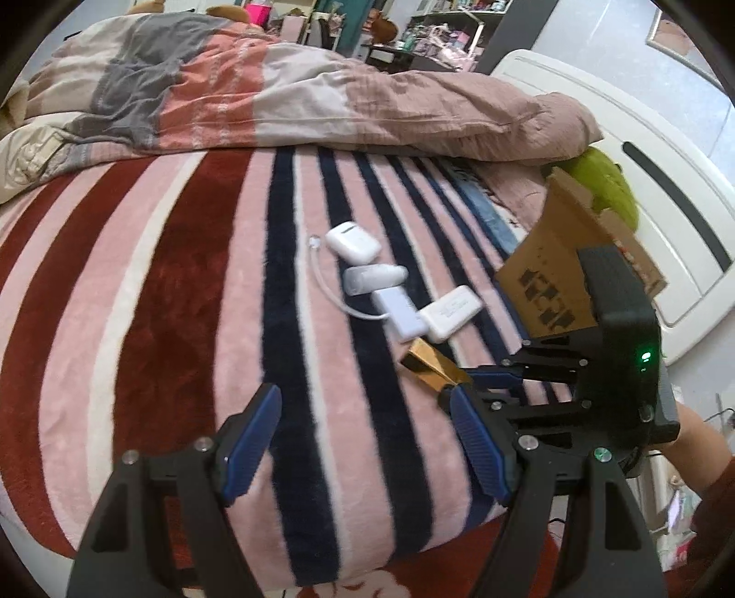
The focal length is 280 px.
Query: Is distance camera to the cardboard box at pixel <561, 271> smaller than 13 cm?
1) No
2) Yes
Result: 1) No
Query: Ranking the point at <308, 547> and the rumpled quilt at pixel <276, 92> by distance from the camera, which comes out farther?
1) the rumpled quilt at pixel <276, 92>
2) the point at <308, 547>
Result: 1) the rumpled quilt at pixel <276, 92>
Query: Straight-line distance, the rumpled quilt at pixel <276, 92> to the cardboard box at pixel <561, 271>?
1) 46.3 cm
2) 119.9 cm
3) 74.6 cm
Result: 1) 46.3 cm
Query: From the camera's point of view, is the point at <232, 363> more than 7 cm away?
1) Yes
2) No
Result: 1) Yes
